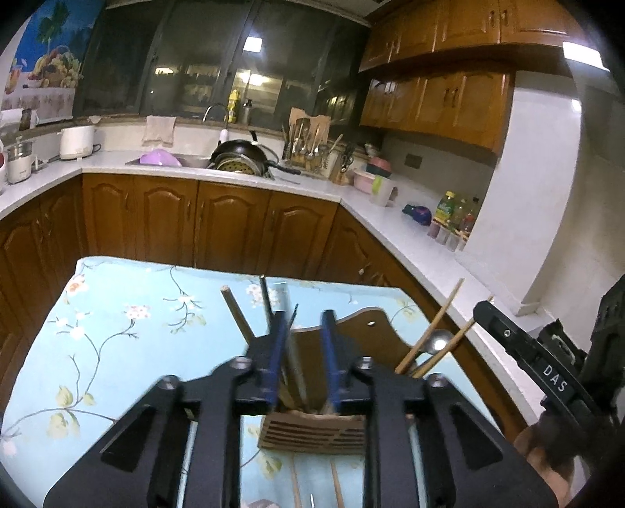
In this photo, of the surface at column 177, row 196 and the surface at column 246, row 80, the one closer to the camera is the surface at column 177, row 196.
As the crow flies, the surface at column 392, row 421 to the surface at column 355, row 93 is 205.0 centimeters.
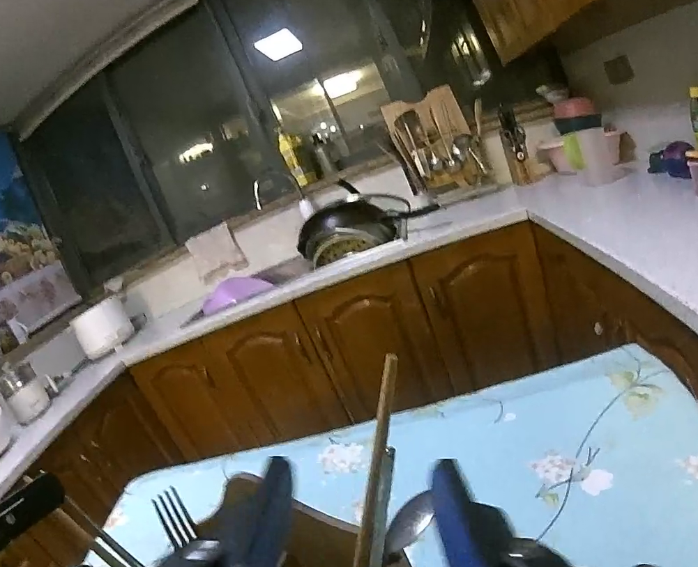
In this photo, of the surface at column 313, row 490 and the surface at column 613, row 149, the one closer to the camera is the surface at column 313, row 490.
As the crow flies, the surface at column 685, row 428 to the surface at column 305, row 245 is 118.5 centimeters.
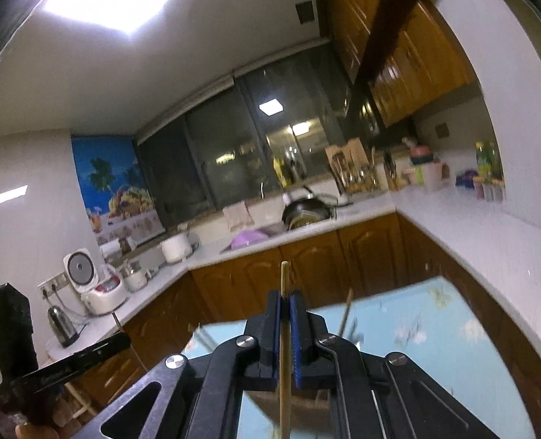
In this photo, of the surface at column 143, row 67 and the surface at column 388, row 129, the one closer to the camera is the surface at column 143, row 67.
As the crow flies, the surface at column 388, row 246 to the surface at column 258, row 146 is 136.5 centimeters.
